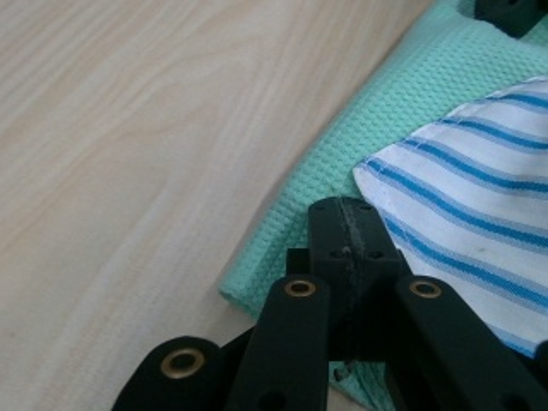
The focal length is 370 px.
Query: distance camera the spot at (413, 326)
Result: 2.3 inches
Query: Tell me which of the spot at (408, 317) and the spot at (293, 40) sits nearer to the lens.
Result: The spot at (408, 317)
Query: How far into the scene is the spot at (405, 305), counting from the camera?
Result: 2.5 inches
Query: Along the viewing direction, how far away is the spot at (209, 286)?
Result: 4.5 inches
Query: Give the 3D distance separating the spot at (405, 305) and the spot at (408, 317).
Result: 0.1 inches
